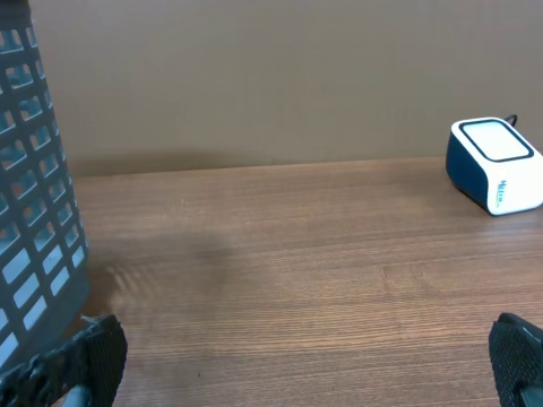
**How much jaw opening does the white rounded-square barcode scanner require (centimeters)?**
10.1

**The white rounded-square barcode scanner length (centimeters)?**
14.4

